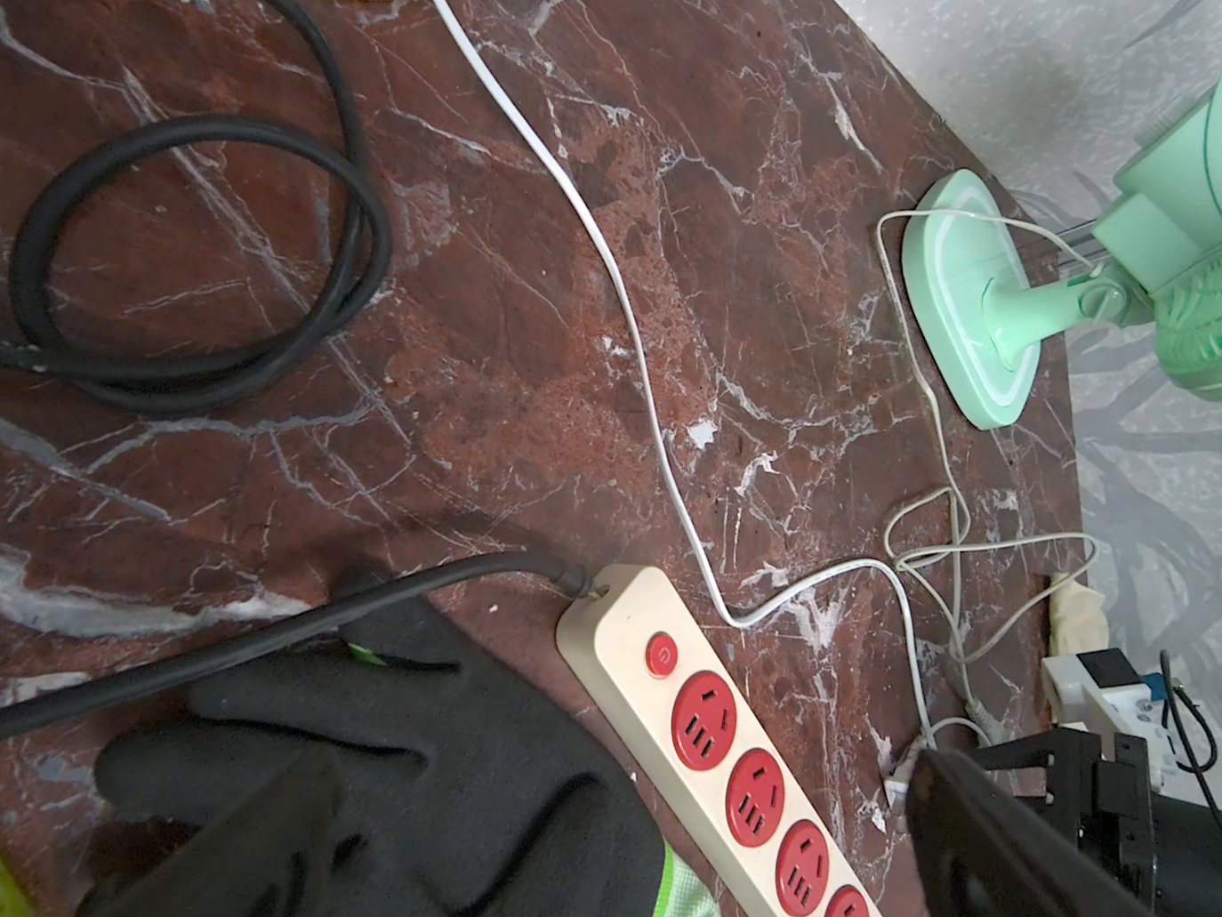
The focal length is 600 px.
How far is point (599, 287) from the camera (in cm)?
29.1
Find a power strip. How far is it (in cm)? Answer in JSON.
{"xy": [635, 647], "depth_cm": 23.9}
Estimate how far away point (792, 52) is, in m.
0.429
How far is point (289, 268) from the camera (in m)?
0.209
